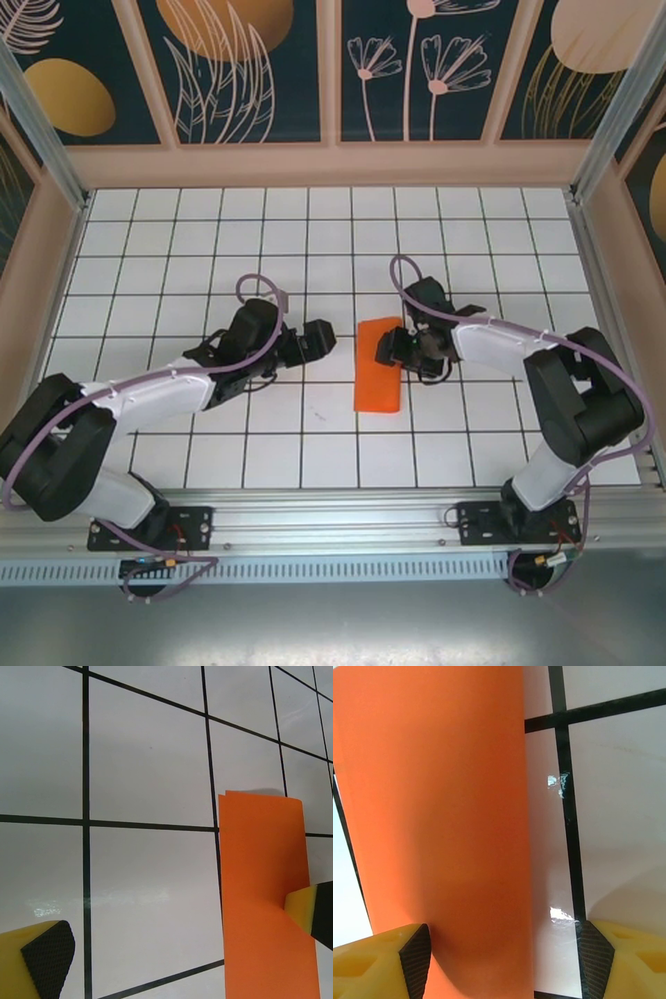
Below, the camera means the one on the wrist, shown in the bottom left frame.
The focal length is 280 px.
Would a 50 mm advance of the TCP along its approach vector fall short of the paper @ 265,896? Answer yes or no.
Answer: yes
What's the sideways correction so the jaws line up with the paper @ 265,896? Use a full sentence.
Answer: Taken left-right from the claw, the paper @ 265,896 is located 54 mm right.
